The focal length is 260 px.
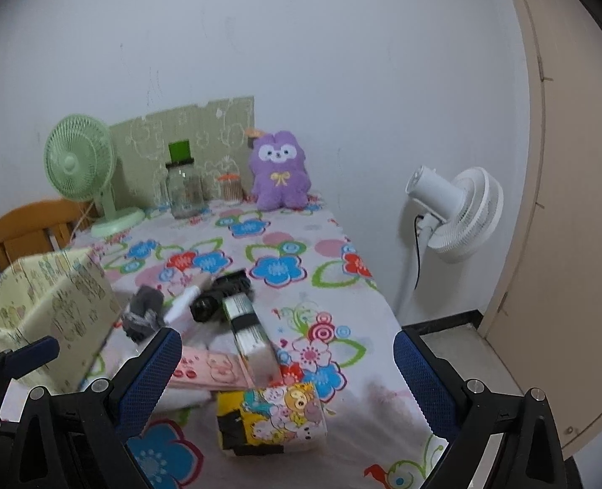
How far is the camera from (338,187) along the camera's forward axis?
74.1cm

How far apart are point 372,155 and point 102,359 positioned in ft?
2.52

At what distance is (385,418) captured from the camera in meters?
0.16

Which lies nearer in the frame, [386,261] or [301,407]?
[301,407]

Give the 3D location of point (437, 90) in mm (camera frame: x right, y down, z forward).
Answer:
(434, -488, 628)

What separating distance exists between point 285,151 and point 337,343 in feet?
1.59

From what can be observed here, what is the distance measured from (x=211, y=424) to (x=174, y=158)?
1.796 feet

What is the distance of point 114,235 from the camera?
520 mm

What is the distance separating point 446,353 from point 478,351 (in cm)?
19.0

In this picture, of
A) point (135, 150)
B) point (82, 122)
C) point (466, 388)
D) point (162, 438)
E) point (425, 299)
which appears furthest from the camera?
point (425, 299)

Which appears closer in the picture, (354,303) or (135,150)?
(354,303)

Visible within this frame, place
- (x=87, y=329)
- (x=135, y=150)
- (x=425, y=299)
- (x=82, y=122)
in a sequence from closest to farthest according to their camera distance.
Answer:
(x=87, y=329) → (x=82, y=122) → (x=135, y=150) → (x=425, y=299)

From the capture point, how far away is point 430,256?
2.944ft

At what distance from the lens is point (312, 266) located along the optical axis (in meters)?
0.37

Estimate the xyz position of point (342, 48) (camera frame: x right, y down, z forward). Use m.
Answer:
(0.123, -0.541, 0.559)

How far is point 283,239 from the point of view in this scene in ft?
1.49

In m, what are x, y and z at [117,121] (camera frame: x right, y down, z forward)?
(-0.530, -0.374, 0.554)

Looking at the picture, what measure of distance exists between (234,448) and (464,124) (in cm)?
98.3

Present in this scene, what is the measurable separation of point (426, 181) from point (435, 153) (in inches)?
8.96

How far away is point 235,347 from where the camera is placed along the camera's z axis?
23.7cm

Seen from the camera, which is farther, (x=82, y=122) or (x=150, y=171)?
(x=150, y=171)

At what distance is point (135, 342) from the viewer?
0.745ft

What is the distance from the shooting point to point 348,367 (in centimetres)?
21.2
